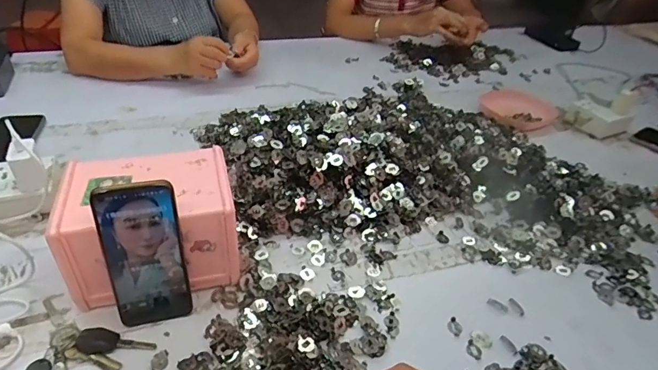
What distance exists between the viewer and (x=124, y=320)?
0.461 m

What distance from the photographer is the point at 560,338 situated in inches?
19.75

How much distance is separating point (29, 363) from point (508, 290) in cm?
54.0

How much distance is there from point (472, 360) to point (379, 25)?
3.030ft

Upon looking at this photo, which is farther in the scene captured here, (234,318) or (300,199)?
(300,199)

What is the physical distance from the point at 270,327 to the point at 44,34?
3.714 feet

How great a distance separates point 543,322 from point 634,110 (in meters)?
0.774

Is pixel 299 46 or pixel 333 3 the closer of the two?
pixel 299 46

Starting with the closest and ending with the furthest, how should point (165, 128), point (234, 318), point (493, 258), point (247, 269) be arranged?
1. point (234, 318)
2. point (247, 269)
3. point (493, 258)
4. point (165, 128)

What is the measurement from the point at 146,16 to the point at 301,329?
923 millimetres

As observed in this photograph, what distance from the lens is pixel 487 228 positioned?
0.658 m

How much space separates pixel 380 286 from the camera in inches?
20.96

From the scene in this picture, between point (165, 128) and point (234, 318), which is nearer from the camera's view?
point (234, 318)

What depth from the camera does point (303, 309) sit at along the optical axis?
48.3 centimetres

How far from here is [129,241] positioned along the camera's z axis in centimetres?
41.9

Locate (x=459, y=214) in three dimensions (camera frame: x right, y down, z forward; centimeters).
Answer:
(19.6, 4.5, 66.6)

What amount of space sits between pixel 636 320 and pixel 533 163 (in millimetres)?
286

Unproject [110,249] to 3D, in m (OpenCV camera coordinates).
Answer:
(-0.217, 0.064, 0.416)

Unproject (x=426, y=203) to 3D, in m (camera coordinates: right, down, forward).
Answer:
(0.145, 0.027, 0.657)

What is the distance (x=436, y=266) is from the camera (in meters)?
0.576

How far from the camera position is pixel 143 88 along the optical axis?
915 millimetres

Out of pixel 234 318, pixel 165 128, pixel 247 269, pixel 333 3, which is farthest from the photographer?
pixel 333 3

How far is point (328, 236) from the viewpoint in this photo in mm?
596
